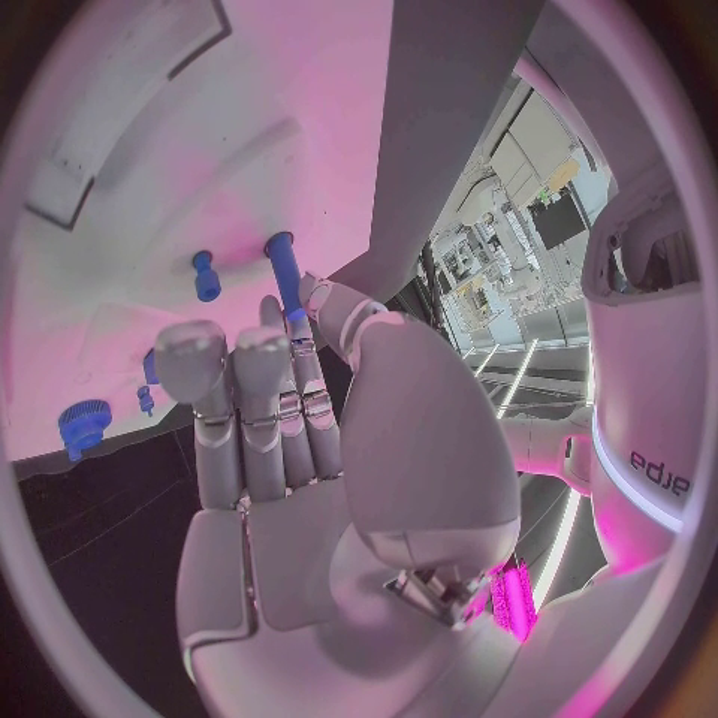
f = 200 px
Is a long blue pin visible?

Yes

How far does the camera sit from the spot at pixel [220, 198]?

73 mm

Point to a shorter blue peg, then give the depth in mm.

[205, 274], 85 mm

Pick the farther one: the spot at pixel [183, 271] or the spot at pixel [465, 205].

The spot at pixel [465, 205]

